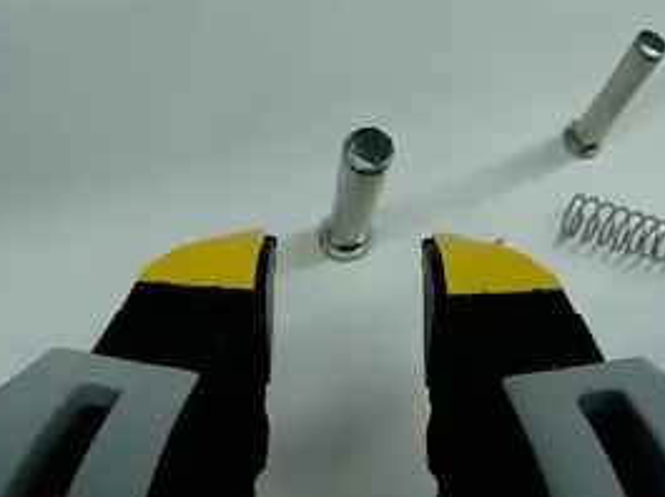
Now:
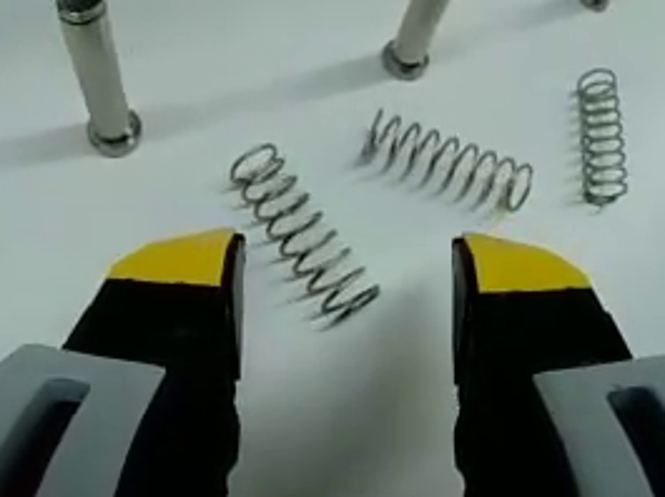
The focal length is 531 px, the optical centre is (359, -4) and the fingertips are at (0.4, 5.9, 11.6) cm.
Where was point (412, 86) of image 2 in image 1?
[591, 164]
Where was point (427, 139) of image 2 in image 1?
[614, 214]
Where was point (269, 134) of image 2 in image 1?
[481, 224]
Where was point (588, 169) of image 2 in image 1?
out of view
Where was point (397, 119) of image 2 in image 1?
[590, 199]
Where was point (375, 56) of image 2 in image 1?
[556, 139]
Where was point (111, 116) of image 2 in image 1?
[360, 232]
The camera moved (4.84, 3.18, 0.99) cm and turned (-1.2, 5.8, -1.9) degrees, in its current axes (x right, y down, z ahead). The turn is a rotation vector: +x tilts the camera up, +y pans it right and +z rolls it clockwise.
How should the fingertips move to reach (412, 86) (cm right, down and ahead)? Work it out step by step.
In image 1: (591, 164)
Lens distortion: too large to triangulate
Depth ≈ 18.0 cm
Right of the camera = (x - centre x) × depth / focal length = (412 - 359) × 18.0 / 531 = 1.8 cm
Down from the camera = (y - centre y) × depth / focal length = (86 - (-4)) × 18.0 / 531 = 3.1 cm
From the fingertips = (right, down, depth) - fingertips = (1.8, 3.1, 18.0) - (0.4, 5.9, 11.6) = (1.4, -2.8, 6.4) cm
Between the fingers? no
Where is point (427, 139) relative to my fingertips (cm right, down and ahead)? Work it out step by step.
In image 1: (614, 214)
Lens distortion: too large to triangulate
Depth ≈ 15.8 cm
Right of the camera ≈ 2.1 cm
Down from the camera ≈ 4.4 cm
From the fingertips = (right, down, depth) - fingertips = (2.1, 4.4, 15.8) - (0.4, 5.9, 11.6) = (1.7, -1.5, 4.2) cm
Between the fingers? no
